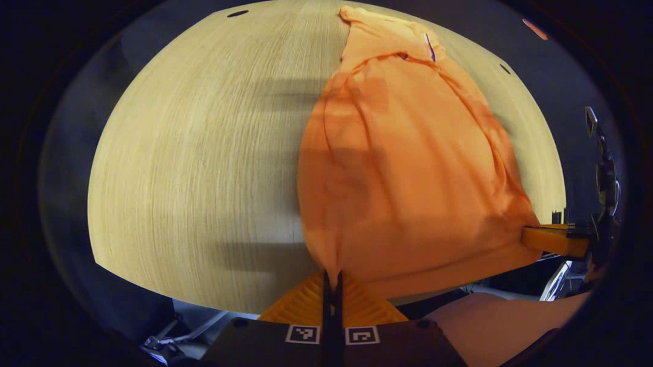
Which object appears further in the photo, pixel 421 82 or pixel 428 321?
pixel 421 82

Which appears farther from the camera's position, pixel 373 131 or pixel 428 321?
pixel 373 131

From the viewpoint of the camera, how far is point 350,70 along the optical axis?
211mm

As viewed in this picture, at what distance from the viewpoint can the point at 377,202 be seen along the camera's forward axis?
17.7cm

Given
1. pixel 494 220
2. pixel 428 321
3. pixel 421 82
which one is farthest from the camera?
pixel 421 82

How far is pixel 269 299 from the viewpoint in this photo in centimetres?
15.3

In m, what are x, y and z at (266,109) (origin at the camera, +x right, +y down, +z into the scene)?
(-0.068, -0.094, 0.196)

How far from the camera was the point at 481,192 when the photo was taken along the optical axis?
193 mm

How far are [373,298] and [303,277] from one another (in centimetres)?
8.7

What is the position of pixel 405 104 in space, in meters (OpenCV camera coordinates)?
(0.097, -0.114, 0.210)

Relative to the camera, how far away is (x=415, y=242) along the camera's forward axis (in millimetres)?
168

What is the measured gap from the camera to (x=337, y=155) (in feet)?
0.606

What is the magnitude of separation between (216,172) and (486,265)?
34.9 cm

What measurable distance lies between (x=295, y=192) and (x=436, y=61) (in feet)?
1.162

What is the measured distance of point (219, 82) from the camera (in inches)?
7.84

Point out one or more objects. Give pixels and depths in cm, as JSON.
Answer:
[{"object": "orange shirt", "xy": [405, 171], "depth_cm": 18.7}, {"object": "pale wooden table", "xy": [199, 164], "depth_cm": 17.3}]

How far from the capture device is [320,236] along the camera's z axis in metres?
0.158

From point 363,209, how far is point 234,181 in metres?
0.128
